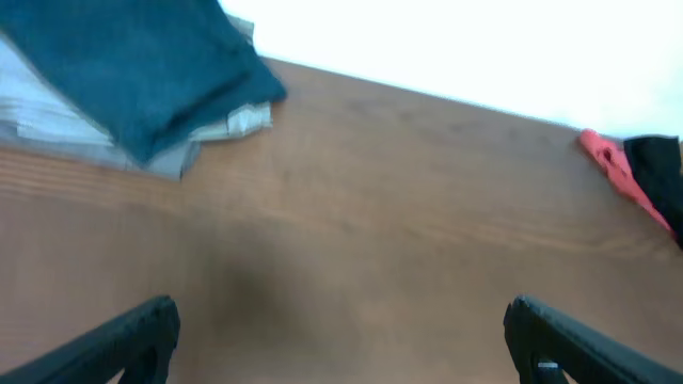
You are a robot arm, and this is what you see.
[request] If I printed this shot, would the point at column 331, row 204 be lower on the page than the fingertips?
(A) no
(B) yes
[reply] (A)
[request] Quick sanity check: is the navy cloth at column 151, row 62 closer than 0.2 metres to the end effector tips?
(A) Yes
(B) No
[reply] (B)
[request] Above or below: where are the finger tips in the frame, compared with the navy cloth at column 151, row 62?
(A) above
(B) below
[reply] (B)
